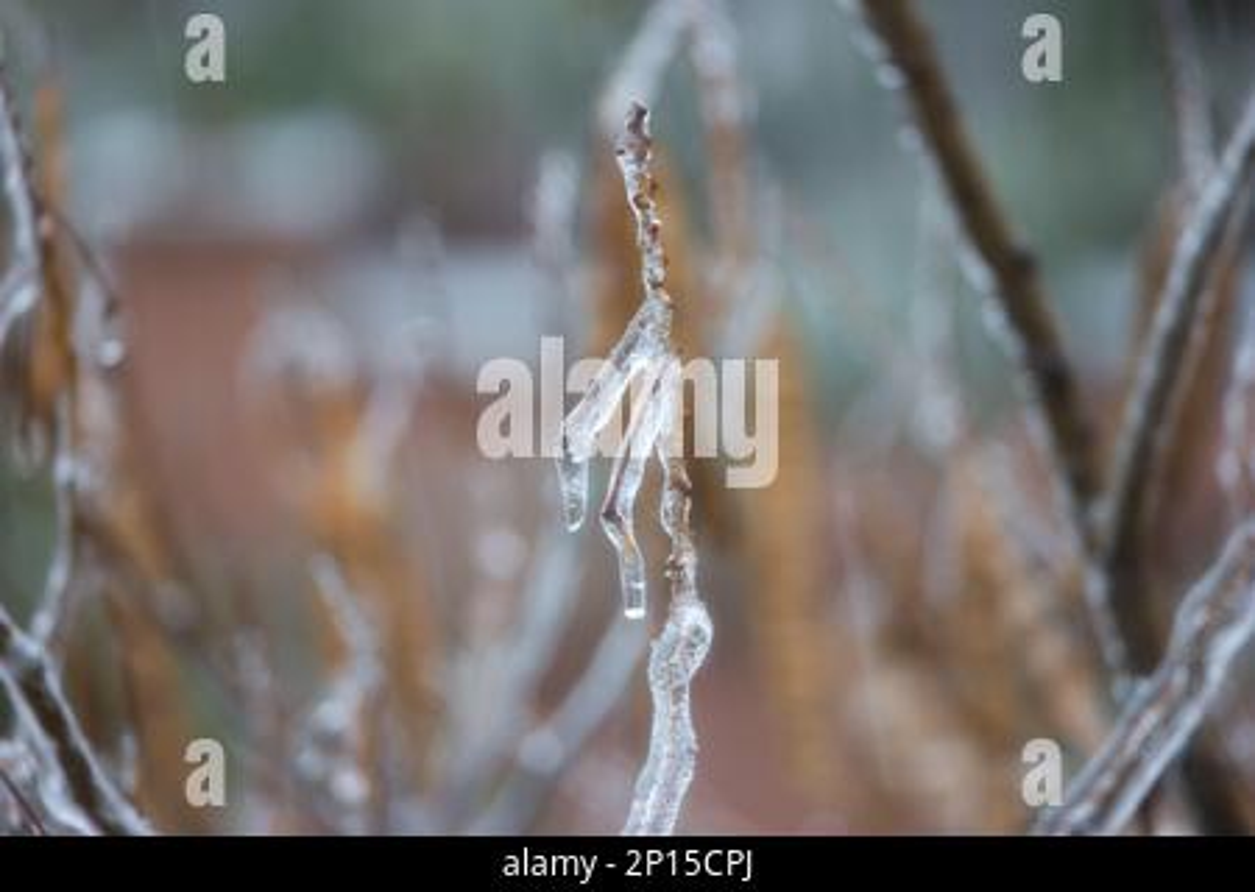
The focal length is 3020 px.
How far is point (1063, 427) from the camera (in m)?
0.608
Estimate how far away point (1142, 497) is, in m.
0.590
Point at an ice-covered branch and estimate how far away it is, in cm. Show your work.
Location: (626, 483)
Edges: (631, 104), (665, 829)
Size in the image = √((665 - 631)² + (829 - 104)²) = 726 px
True size ≈ 12.0 cm
Depth = focal length · true size / size in the image = 3020 · 12.0 / 726 = 49.9 cm
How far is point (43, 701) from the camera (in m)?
0.531
